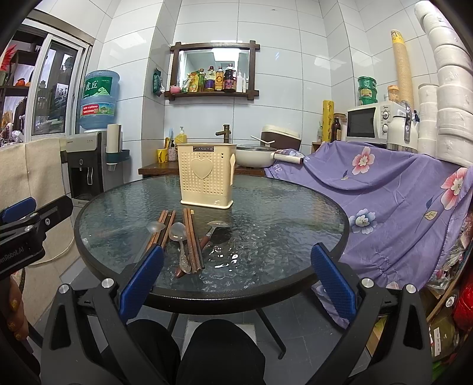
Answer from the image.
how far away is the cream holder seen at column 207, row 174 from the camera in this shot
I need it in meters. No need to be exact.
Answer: 0.43
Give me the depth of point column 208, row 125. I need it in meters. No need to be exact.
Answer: 1.41
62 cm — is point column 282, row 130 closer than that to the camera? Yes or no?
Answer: no
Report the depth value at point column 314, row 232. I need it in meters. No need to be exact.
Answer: 0.33
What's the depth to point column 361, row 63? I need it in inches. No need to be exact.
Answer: 36
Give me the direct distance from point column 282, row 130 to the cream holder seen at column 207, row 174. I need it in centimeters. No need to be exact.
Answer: 98
